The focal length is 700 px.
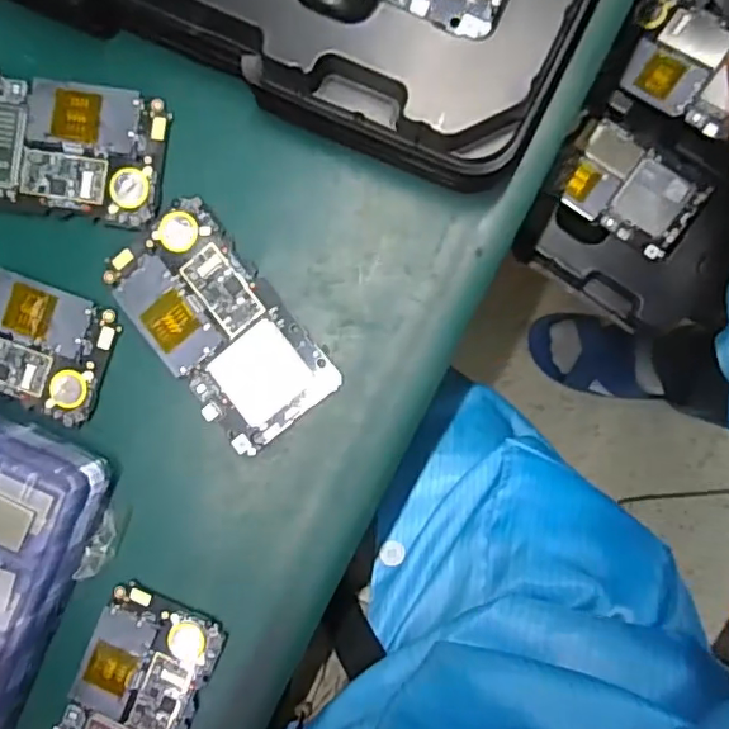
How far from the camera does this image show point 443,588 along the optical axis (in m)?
0.479

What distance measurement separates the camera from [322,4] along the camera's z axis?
319mm

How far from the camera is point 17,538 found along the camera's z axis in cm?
33.5

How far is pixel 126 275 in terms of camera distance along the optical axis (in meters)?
0.365

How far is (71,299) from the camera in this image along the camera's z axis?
1.196 ft

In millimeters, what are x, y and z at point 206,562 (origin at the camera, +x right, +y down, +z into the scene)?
(-85, 107, 364)

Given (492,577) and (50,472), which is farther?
(492,577)

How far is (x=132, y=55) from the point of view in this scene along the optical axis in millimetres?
368

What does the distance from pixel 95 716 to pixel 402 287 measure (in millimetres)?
284

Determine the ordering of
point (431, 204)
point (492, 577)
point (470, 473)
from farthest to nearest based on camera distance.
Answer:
point (470, 473), point (492, 577), point (431, 204)

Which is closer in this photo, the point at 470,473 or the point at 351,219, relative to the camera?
the point at 351,219

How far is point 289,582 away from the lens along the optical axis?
0.360 m

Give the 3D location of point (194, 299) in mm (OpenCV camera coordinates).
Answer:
(-88, -32, 362)

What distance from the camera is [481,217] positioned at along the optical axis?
1.178 feet

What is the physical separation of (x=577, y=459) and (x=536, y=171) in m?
0.832

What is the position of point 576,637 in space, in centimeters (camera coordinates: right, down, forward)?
(11.6, 15.2, 38.4)

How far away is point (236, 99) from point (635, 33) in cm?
30.9

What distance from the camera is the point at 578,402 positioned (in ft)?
3.495

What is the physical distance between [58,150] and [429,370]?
22.2 cm

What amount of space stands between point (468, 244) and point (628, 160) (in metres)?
0.235

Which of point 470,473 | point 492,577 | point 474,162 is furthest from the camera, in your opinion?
point 470,473

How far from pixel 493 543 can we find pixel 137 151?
330 millimetres

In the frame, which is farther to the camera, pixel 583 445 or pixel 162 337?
pixel 583 445
